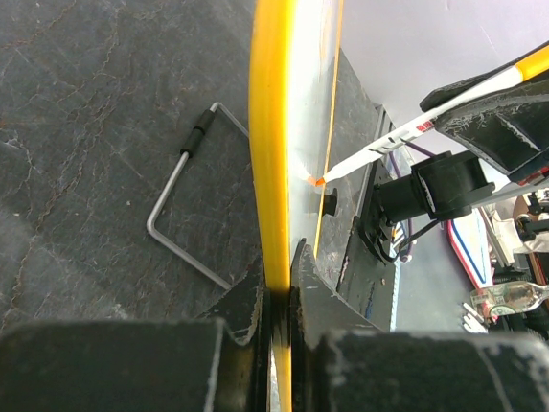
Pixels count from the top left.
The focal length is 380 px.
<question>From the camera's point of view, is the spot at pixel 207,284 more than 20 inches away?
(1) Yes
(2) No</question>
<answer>(2) No</answer>
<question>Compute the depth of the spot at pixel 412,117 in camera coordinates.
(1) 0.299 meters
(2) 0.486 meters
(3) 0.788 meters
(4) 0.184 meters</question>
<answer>(3) 0.788 meters</answer>
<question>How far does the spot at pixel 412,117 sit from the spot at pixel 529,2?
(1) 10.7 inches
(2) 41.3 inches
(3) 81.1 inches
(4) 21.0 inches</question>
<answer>(1) 10.7 inches</answer>
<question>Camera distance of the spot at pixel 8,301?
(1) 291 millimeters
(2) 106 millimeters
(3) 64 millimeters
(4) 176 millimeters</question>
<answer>(4) 176 millimeters</answer>
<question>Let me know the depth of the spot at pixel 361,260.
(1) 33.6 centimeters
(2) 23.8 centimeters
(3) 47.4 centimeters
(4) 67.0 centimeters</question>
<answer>(3) 47.4 centimeters</answer>
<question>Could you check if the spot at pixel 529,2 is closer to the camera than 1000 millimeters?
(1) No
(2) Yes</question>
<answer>(2) Yes</answer>
